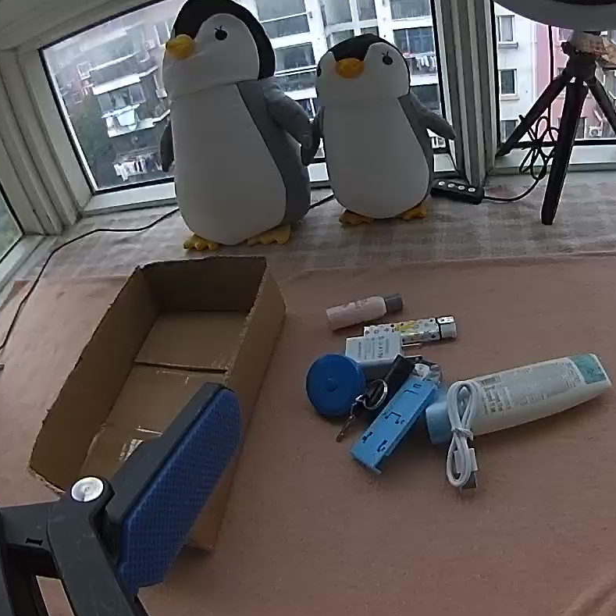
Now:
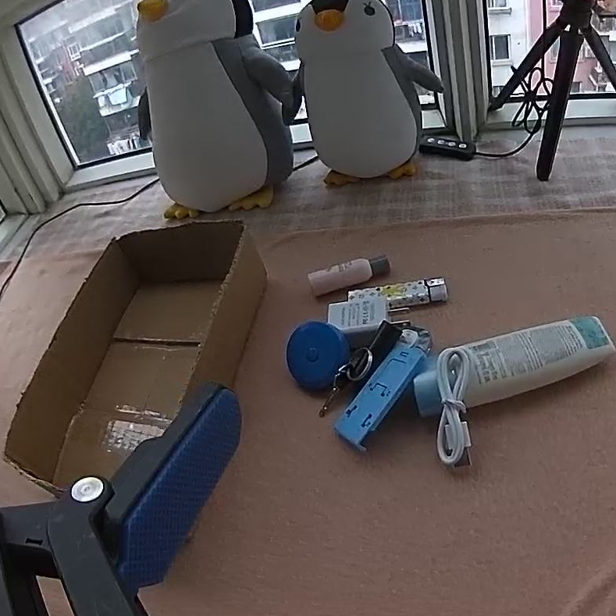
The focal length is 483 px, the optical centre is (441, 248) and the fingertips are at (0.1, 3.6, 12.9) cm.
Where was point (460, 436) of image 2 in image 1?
[467, 461]
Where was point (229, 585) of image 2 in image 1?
[243, 595]
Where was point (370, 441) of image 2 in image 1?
[384, 465]
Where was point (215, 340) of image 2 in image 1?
[239, 370]
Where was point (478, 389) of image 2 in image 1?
[485, 419]
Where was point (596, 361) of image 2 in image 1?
[593, 395]
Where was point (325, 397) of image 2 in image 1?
[342, 423]
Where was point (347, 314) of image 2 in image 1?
[363, 348]
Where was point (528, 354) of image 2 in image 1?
[530, 387]
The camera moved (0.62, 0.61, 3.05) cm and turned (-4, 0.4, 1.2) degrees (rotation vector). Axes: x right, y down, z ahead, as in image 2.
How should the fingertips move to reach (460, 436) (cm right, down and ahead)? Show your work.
Same point in image 1: (467, 461)
Lens distortion: too large to triangulate
Estimated depth ≈ 27.6 cm
Right of the camera ≈ 1.1 cm
Down from the camera ≈ 11.3 cm
Offset = (right, down, depth) - fingertips = (1.1, 11.3, 27.6) - (0.1, 3.6, 12.9) = (1.0, 7.7, 14.7) cm
Would closing now pinch that exact spot? no
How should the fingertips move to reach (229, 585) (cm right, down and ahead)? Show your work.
Same point in image 1: (243, 595)
Lens distortion: too large to triangulate
Estimated depth ≈ 22.6 cm
Right of the camera ≈ -13.3 cm
Down from the camera ≈ 21.1 cm
Offset = (right, down, depth) - fingertips = (-13.3, 21.1, 22.6) - (0.1, 3.6, 12.9) = (-13.4, 17.5, 9.7) cm
Would closing now pinch that exact spot? no
